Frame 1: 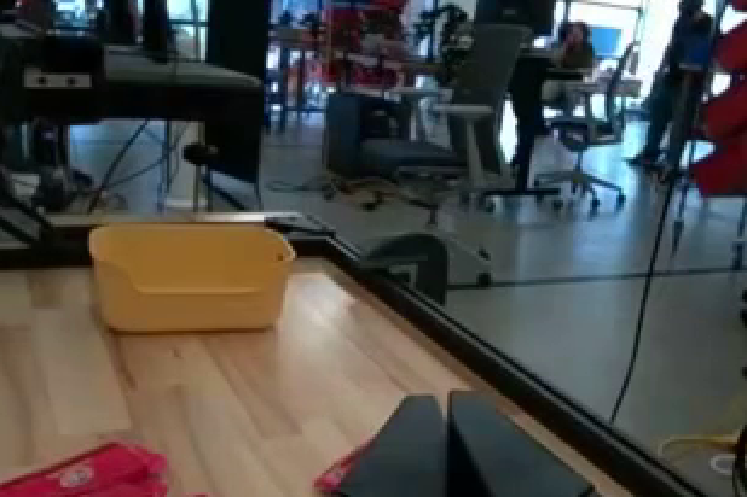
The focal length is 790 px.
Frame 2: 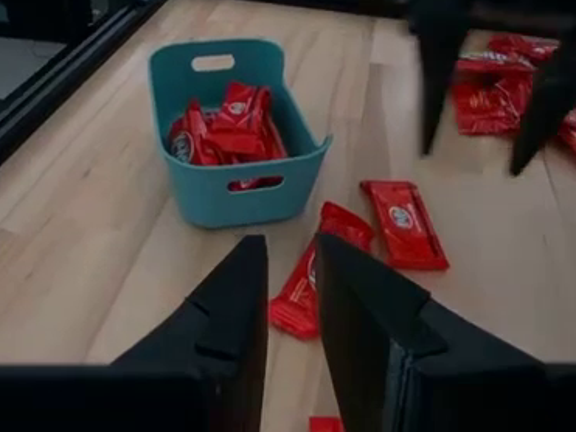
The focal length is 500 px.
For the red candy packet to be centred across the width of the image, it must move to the left.
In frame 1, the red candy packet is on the left.
